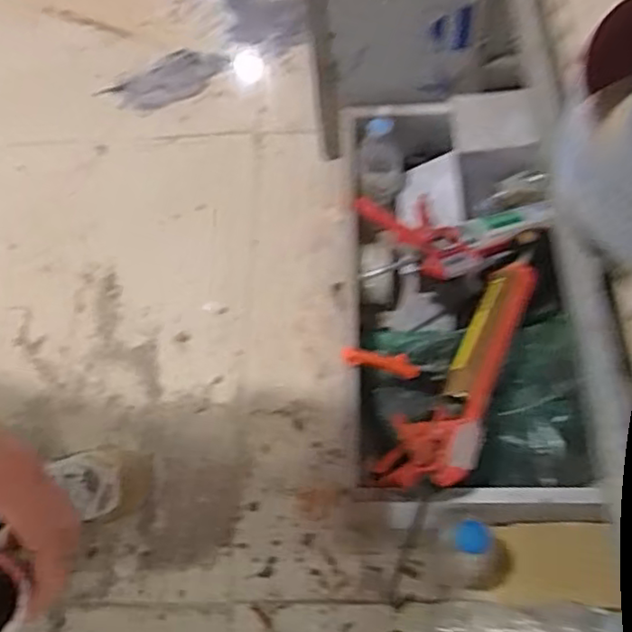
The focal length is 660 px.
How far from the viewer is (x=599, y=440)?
46.0cm

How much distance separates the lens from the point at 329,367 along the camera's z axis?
3.241 ft

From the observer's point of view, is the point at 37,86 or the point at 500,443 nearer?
the point at 500,443

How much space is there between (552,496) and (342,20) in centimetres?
69.6

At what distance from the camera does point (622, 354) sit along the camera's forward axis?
1.576 feet

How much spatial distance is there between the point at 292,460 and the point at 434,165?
496 mm

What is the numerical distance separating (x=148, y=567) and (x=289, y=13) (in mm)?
1104

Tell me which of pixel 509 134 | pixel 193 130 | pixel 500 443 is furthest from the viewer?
pixel 193 130

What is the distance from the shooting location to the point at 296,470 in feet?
3.03

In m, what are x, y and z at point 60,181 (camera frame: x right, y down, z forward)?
(-0.477, -0.250, 1.223)

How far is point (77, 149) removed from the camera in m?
1.25

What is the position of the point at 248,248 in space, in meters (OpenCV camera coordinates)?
(-0.113, -0.113, 1.104)

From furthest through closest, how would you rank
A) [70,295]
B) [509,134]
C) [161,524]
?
[70,295] > [509,134] > [161,524]

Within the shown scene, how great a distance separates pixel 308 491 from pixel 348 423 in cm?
11.0

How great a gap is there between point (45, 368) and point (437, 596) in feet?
2.20

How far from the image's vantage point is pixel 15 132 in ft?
4.18

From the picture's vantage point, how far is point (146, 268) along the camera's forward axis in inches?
43.89

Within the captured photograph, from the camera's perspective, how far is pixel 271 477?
3.033 ft

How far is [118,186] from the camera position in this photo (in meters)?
1.22

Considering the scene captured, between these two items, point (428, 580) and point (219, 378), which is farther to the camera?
point (219, 378)

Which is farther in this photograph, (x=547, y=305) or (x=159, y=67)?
(x=159, y=67)

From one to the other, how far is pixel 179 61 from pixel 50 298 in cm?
57.3

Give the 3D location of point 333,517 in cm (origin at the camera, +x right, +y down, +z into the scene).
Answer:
(2.4, 27.2, 88.6)
